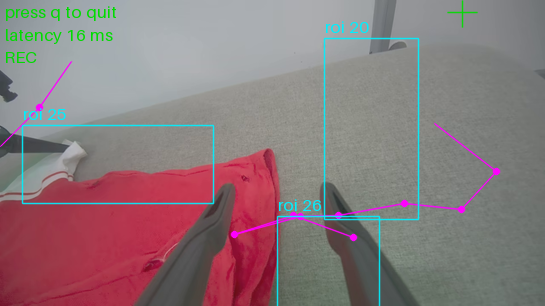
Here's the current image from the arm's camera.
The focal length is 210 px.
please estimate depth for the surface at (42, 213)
It's roughly 24.3 centimeters from the lens.
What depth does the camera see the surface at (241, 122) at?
28.5 centimeters or so.
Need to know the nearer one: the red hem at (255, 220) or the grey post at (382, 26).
I'd say the red hem.
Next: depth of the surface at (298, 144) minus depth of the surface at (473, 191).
The gap is 6.9 centimeters.
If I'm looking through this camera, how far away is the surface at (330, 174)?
Looks like 20.1 centimeters.
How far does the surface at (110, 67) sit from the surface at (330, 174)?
They're about 57.8 centimeters apart.
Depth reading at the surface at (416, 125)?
Estimated at 21.7 centimeters.
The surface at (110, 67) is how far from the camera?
Roughly 48.9 centimeters from the viewpoint.
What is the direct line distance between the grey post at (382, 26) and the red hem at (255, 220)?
They're about 55.9 centimeters apart.
